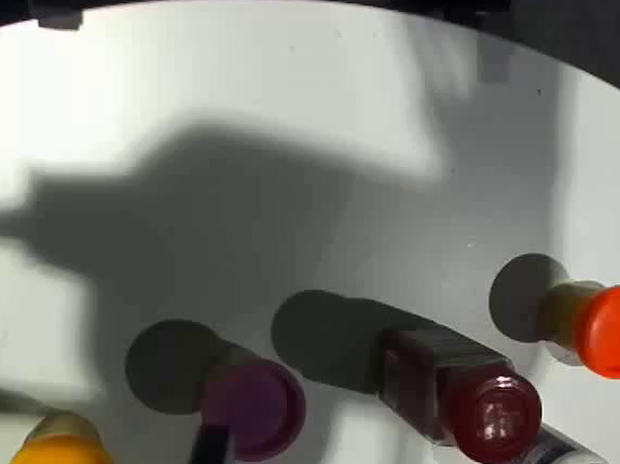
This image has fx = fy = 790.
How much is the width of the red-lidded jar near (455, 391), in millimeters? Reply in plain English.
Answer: From the image, the width of the red-lidded jar near (455, 391) is estimated at 56mm.
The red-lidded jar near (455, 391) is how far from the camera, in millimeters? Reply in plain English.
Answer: Seen from the camera, the red-lidded jar near (455, 391) lies at a depth of 360mm.
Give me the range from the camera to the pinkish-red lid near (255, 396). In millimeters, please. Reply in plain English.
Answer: In camera coordinates, the pinkish-red lid near (255, 396) has a depth of 379mm.
